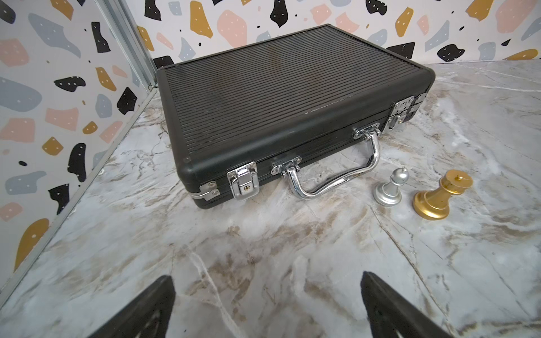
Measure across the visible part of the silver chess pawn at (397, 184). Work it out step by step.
Physical span ≈ 3.6 cm
Opposite edges: (377, 201), (408, 176)
Span in the image = √((408 − 377)² + (201 − 176)²) = 40 px
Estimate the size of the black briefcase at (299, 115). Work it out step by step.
Physical span ≈ 28.8 cm
Opposite edges: (172, 149), (433, 81)
Span in the image = √((433 − 172)² + (149 − 81)²) = 270 px
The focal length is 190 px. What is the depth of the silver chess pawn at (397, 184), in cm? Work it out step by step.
Depth = focal length × physical span / span in the image = 190 × 3.6 / 40 = 17.1 cm
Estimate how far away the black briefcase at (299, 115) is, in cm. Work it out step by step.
Depth = focal length × physical span / span in the image = 190 × 28.8 / 270 = 20.3 cm
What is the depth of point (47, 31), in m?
0.258
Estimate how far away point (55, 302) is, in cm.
16.1
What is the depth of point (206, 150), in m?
0.162
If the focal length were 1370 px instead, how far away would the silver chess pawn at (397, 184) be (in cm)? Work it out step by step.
Depth = focal length × physical span / span in the image = 1370 × 3.6 / 40 = 123.3 cm
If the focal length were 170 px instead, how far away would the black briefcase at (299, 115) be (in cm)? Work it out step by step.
Depth = focal length × physical span / span in the image = 170 × 28.8 / 270 = 18.1 cm
